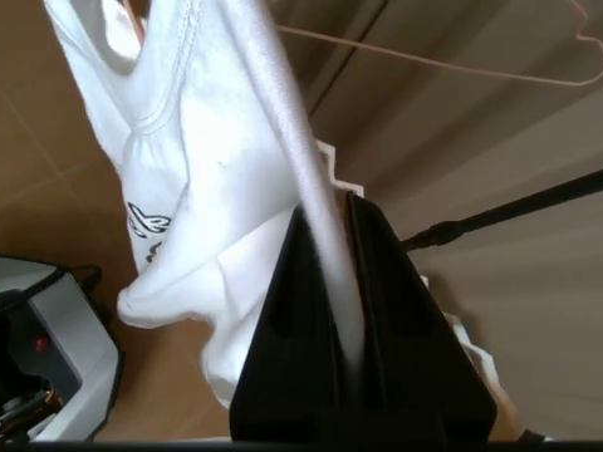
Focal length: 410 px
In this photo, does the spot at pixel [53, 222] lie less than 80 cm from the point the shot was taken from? No.
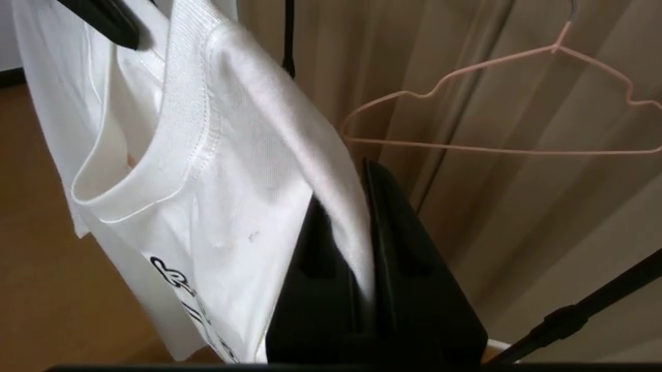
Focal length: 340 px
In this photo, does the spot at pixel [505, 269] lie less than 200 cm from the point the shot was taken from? Yes.
